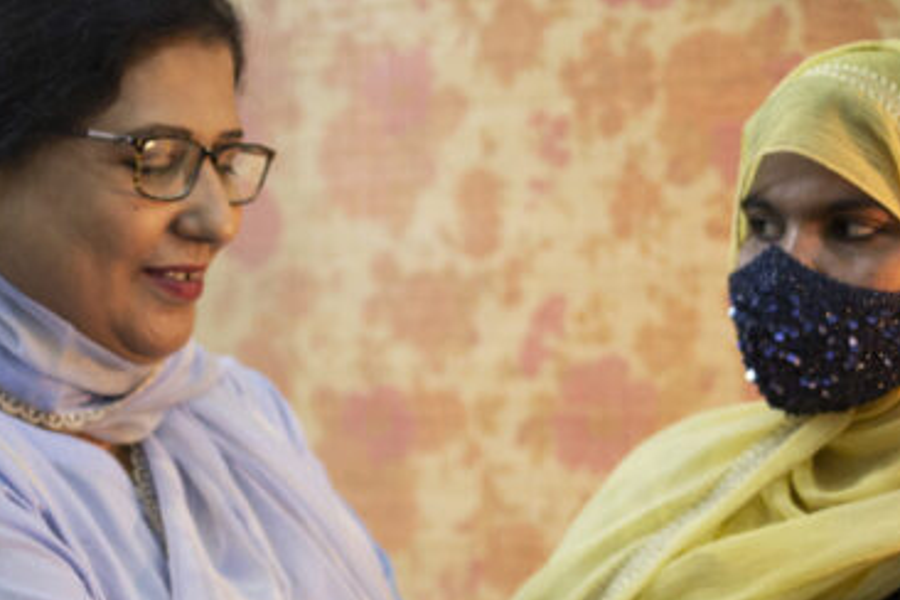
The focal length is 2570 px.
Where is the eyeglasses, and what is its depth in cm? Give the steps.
Pixel: (188, 163)
Edge pixels: (75, 136), (269, 173)
Size in the image = sqrt((269 - 75)^2 + (173 - 136)^2) = 197 px
Actual size: about 14.1 cm
Depth = focal length * actual size / size in the image = 2570 * 14.1 / 197 = 183.9 cm
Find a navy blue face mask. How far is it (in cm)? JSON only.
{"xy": [825, 335], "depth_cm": 173.6}
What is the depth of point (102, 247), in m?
1.820
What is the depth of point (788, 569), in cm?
176.7
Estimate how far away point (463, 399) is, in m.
2.249
